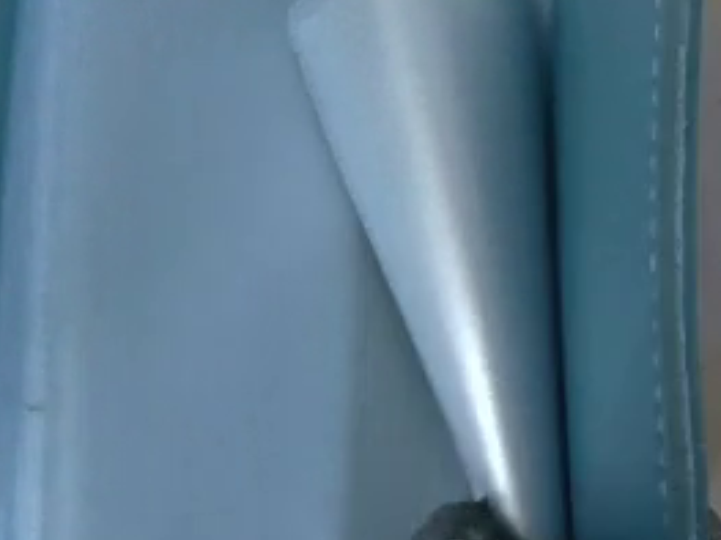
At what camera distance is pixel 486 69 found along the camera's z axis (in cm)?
14.6

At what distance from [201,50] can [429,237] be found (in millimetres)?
43

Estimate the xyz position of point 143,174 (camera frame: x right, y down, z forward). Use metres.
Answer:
(-0.026, -0.012, 0.161)

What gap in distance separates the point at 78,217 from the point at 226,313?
21 millimetres

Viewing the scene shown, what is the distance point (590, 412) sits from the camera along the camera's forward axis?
12.7 cm

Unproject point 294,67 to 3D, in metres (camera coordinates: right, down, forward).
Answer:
(-0.008, -0.027, 0.166)

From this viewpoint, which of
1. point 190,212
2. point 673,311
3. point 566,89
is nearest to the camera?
point 673,311

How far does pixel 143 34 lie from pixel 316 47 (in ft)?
0.075

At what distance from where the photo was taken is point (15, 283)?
0.158m

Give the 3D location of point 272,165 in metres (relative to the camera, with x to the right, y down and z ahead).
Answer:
(-0.011, -0.014, 0.164)

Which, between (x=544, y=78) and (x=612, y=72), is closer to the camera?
(x=612, y=72)

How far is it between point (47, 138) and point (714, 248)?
9.1cm

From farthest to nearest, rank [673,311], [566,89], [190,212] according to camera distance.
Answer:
[190,212] > [566,89] > [673,311]

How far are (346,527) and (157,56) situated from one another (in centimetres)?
6.6

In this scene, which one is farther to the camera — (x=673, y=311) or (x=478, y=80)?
(x=478, y=80)

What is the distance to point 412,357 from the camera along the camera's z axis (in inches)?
6.47

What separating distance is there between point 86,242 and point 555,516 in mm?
68

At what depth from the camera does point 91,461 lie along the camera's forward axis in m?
0.155

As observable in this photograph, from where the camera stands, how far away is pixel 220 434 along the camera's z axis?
0.518 ft

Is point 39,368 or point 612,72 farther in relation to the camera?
point 39,368

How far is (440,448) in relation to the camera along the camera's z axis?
0.163 m

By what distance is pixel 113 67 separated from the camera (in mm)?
163

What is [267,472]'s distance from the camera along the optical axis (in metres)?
0.158
